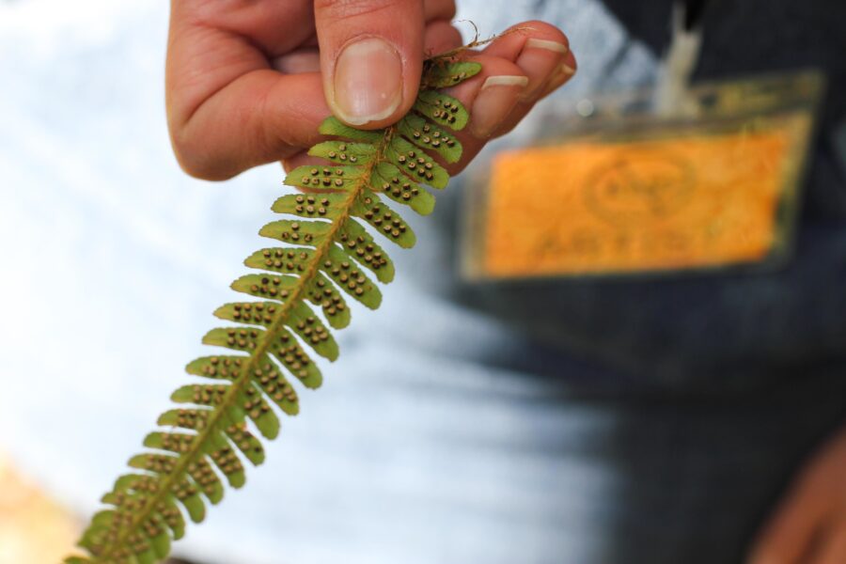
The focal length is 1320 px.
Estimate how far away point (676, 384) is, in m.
0.414
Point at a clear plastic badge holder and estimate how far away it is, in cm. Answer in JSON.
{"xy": [650, 184], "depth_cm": 35.9}
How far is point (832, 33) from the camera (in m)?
0.330
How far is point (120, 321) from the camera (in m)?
0.416
